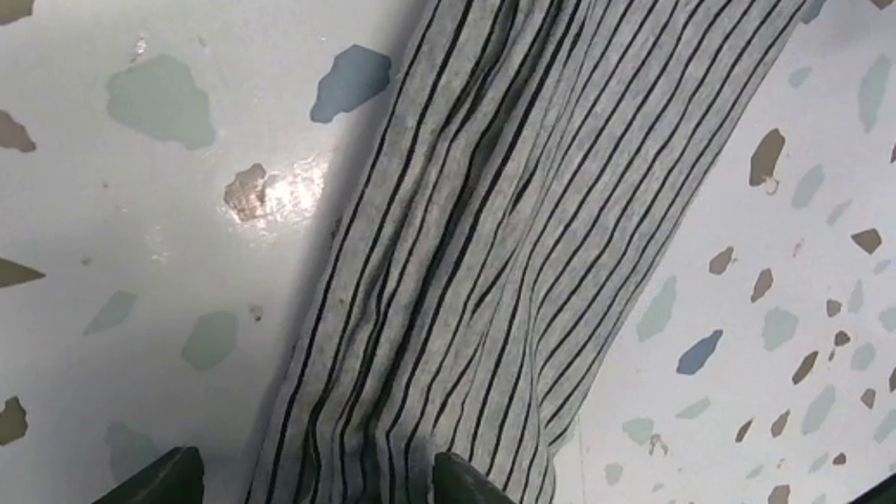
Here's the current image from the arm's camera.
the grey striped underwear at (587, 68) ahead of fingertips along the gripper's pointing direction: 6 centimeters.
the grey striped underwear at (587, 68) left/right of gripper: Right.
